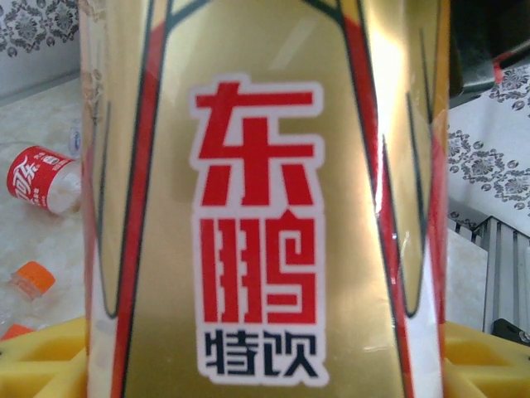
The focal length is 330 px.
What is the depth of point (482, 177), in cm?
53.7
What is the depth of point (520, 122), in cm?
46.6
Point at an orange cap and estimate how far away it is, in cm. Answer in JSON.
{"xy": [33, 278], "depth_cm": 28.1}
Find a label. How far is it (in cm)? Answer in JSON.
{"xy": [257, 225], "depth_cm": 5.4}
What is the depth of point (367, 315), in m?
0.053
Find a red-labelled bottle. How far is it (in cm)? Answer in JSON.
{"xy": [41, 177], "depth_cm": 32.8}
